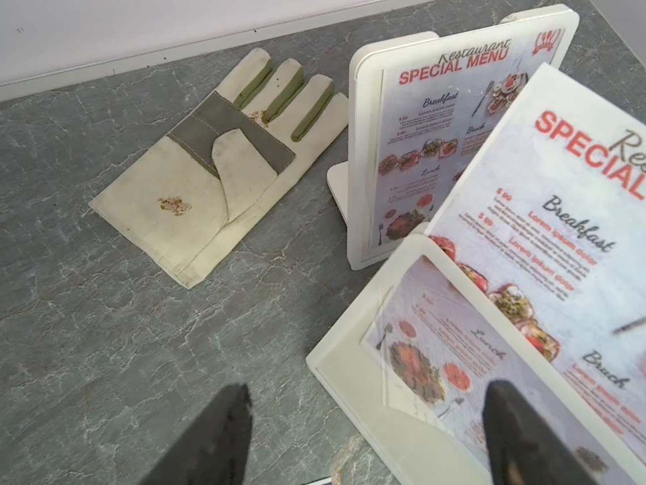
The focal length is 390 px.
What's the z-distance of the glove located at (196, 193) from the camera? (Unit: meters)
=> 0.387m
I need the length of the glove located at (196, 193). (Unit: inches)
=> 9.5in
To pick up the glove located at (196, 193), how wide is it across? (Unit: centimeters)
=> 13.5cm
